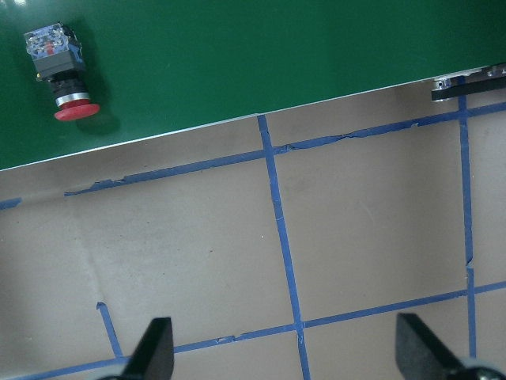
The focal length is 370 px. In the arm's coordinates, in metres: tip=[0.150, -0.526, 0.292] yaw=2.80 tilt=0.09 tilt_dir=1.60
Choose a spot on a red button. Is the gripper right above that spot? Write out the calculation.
Red button: pixel (63, 76)
Where the gripper would land: (257, 195)
Offset right in the picture ≈ -0.175 m
Offset up in the picture ≈ 0.133 m
Picture right, in the arm's axes = (cos(yaw), sin(yaw)) = (cos(2.80), sin(2.80)) = (-0.942, 0.335)
Picture up, in the arm's axes = (-sin(yaw), cos(yaw)) = (-0.335, -0.942)
Move = offset right * picture right + offset up * picture up = -0.175 * (-0.942, 0.335) + 0.133 * (-0.335, -0.942) = (0.120, -0.184) m
Goal = tip + move = (0.150, -0.526) + (0.120, -0.184) = (0.270, -0.710) m
Distance to move = sqrt(0.120^2 + (-0.184)^2) = 0.220 m
Lined up (within 0.02 m)? 0.220 >= 0.02, so no
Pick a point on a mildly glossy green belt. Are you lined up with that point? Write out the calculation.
Mildly glossy green belt: pixel (277, 47)
Where the gripper would land: (257, 195)
Offset right in the picture ≈ 0.019 m
Offset up in the picture ≈ 0.159 m
Picture right, in the arm's axes = (cos(yaw), sin(yaw)) = (cos(2.80), sin(2.80)) = (-0.942, 0.335)
Picture up, in the arm's axes = (-sin(yaw), cos(yaw)) = (-0.335, -0.942)
Move = offset right * picture right + offset up * picture up = 0.019 * (-0.942, 0.335) + 0.159 * (-0.335, -0.942) = (-0.071, -0.143) m
Goal = tip + move = (0.150, -0.526) + (-0.071, -0.143) = (0.079, -0.669) m
Distance to move = sqrt((-0.071)^2 + (-0.143)^2) = 0.160 m
Lined up (within 0.02 m)? 0.160 >= 0.02, so no
